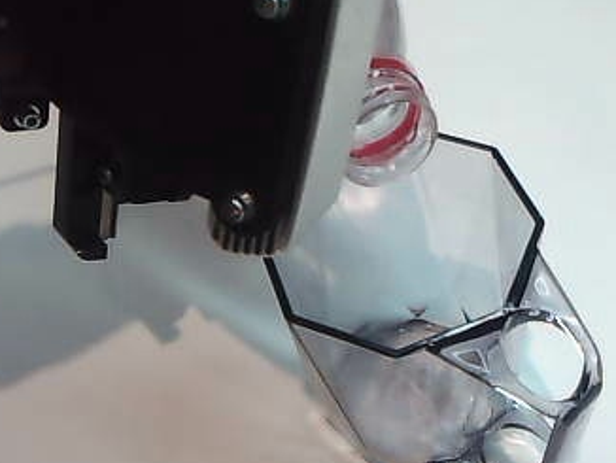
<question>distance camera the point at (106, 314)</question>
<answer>Approximately 364 millimeters</answer>
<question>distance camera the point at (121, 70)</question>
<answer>Approximately 202 millimeters</answer>
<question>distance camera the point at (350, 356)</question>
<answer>Approximately 230 millimeters</answer>
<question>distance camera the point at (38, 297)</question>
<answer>Approximately 375 millimeters</answer>
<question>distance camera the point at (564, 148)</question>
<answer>Approximately 383 millimeters</answer>
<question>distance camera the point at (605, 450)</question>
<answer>Approximately 297 millimeters</answer>
